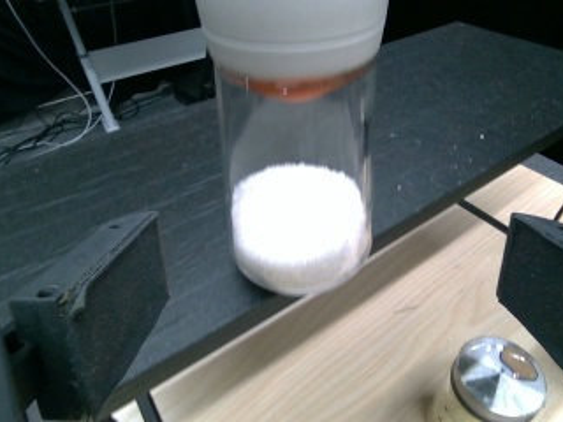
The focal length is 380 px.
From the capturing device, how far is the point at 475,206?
0.52m

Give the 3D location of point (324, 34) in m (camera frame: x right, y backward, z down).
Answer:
(0.011, -0.099, -0.046)

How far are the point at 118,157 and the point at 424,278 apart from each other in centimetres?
34.6

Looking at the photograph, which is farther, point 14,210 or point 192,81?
point 192,81

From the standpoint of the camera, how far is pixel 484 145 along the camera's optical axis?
9.89 inches

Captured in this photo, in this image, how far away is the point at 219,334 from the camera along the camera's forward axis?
0.549 ft

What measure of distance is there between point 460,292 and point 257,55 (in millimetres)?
400

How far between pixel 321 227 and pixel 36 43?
2.09 meters

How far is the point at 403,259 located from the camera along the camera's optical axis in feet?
1.51

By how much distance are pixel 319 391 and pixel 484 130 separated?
0.27m

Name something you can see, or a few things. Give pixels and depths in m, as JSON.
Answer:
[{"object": "jar", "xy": [299, 176], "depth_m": 0.130}]

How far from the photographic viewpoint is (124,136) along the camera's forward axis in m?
0.29

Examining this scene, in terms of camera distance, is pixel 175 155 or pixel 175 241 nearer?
pixel 175 241

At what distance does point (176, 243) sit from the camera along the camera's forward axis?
0.20 m

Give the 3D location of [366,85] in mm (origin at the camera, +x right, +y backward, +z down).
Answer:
(27, -120, -40)

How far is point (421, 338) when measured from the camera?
0.38m

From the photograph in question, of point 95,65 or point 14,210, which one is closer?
point 14,210

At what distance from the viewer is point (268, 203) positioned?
13.9 cm
